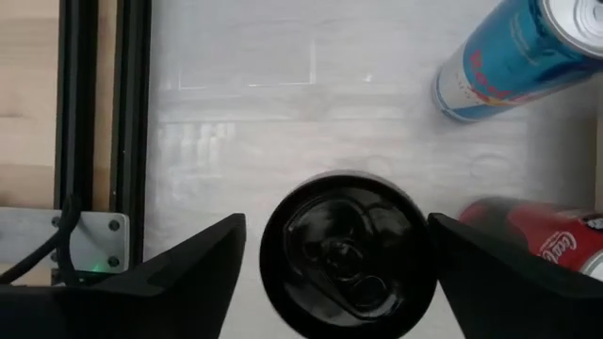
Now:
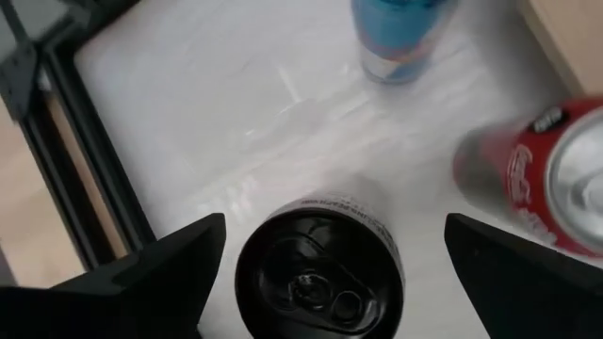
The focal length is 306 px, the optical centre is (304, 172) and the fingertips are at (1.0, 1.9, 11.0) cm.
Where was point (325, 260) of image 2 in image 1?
[371, 240]
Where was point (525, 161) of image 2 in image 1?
[566, 246]
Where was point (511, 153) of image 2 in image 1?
[552, 234]
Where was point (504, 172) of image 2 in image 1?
[536, 247]
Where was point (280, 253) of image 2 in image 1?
[328, 211]
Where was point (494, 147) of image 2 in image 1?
[528, 220]
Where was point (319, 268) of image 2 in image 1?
[361, 244]
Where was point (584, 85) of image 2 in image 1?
out of view
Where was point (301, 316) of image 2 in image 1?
[319, 281]
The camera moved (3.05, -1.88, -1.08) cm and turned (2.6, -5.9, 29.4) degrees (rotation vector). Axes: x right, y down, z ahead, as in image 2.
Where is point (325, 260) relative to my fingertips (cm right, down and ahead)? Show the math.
In image 1: (371, 240)
Lens distortion: small
Without the rotation = (371, 240) rotated by (-2.6, 5.9, -29.4) degrees = (434, 205)
Disparity in x = 434 - 325 = 109 px
Pixels from centre = 434 - 304 = 130 px
Depth = (focal length · move right - pixels from centre · move ahead) / disparity = (306 · 3.05 - 130 · (-1.08)) / 109 = (933.3 - (-140.4)) / 109 = 1073.7 / 109 = 9.9 cm
Right of the camera = (x - centre x) · depth / focal length = (325 - 304) · 9.9 / 306 = 0.7 cm
Down from the camera = (y - centre y) · depth / focal length = (260 - 172) · 9.9 / 306 = 2.8 cm
Offset = (right, down, depth) - fingertips = (0.7, 2.8, 9.9) - (1.0, 1.9, 11.0) = (-0.3, 0.9, -1.1) cm
Between the fingers? yes
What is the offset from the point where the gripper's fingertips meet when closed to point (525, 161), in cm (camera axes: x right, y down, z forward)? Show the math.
In image 1: (566, 246)
Lens distortion: small
Without the rotation = (566, 246) rotated by (-2.6, 5.9, -29.4) degrees = (633, 106)
Disparity in x = 633 - 525 = 108 px
Pixels from centre = 633 - 304 = 329 px
Depth = (focal length · move right - pixels from centre · move ahead) / disparity = (306 · 3.05 - 329 · (-1.08)) / 108 = (933.3 - (-355.32)) / 108 = 1288.62 / 108 = 11.9 cm
Right of the camera = (x - centre x) · depth / focal length = (525 - 304) · 11.9 / 306 = 8.6 cm
Down from the camera = (y - centre y) · depth / focal length = (161 - 172) · 11.9 / 306 = -0.4 cm
Offset = (right, down, depth) - fingertips = (8.6, -0.4, 11.9) - (1.0, 1.9, 11.0) = (7.6, -2.3, 0.9) cm
Between the fingers? no
